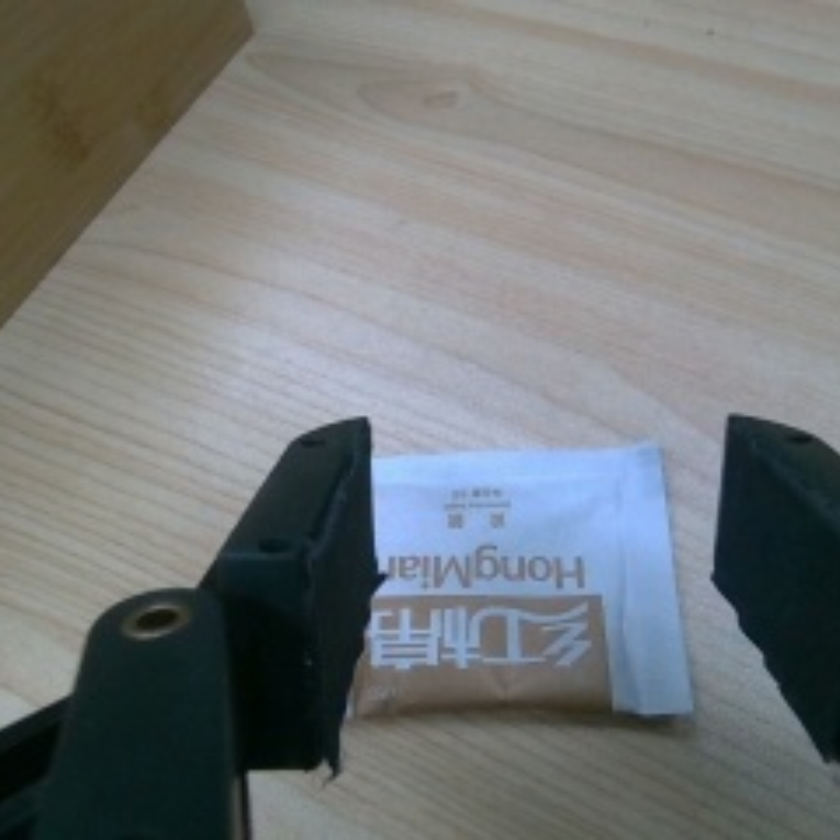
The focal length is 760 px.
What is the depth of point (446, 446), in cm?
15.5
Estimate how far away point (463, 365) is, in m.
0.164
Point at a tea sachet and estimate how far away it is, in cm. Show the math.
Pixel: (523, 586)
Edges: (515, 454), (518, 702)
Span in pixels = √((518 - 515)² + (702 - 454)²) = 248 px
Actual span ≈ 4.7 cm
Distance from the camera = focal length · actual span / span in pixels = 760 · 4.7 / 248 = 14.4 cm
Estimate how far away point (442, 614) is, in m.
0.135
